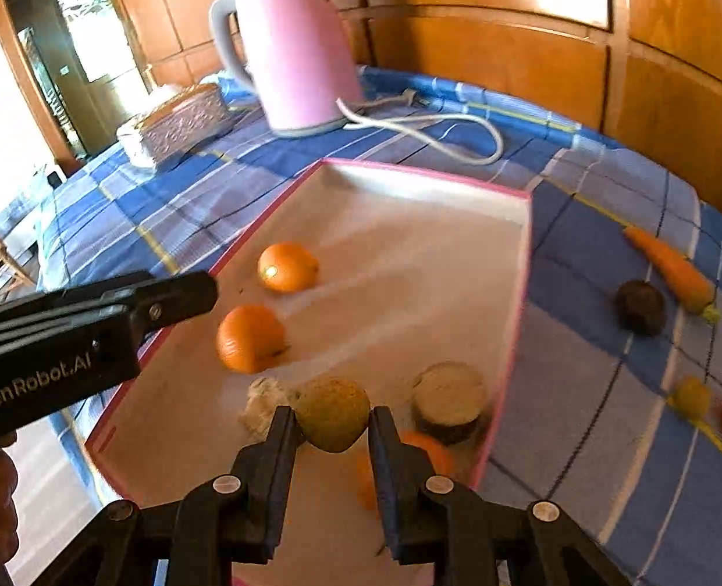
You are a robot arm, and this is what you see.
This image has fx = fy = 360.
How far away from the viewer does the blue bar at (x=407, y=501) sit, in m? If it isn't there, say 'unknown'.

unknown

Where in the image do you see a tan-green round fruit, and how far from the camera (in m)? If it isn't there, say 'unknown'.

(x=333, y=413), 0.109 metres

